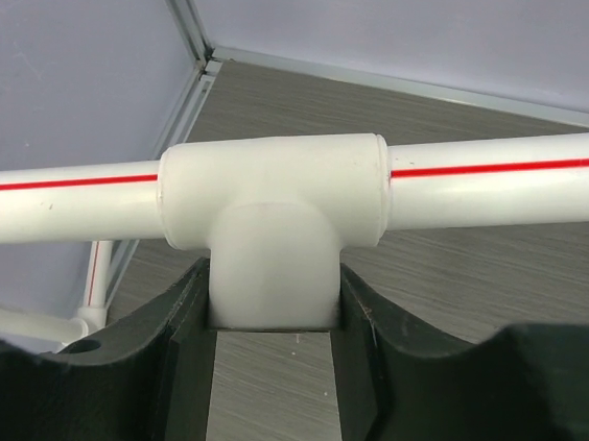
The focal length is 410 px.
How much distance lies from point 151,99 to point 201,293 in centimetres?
56.4

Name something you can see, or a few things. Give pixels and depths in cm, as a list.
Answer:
- tee socket (274,229): 10.9 cm

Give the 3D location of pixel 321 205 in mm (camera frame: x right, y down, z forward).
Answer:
(7, -4, 110)

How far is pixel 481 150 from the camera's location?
0.371 ft

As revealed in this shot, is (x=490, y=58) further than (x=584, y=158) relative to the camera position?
Yes

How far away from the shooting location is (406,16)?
1.680 ft

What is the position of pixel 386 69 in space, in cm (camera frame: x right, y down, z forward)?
(13.5, -22.1, 60.1)

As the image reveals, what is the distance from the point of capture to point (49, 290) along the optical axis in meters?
0.506

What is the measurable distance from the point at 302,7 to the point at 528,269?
0.438 metres

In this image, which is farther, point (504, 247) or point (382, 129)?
point (382, 129)

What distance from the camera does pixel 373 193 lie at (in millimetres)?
109

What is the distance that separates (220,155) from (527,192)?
83mm

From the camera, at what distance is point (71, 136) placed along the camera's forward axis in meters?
0.476

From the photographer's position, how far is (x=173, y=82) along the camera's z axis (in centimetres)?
64.7

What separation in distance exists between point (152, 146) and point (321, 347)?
1.311ft

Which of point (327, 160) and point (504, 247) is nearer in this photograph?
point (327, 160)

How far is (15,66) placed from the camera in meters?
0.383

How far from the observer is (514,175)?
0.355ft
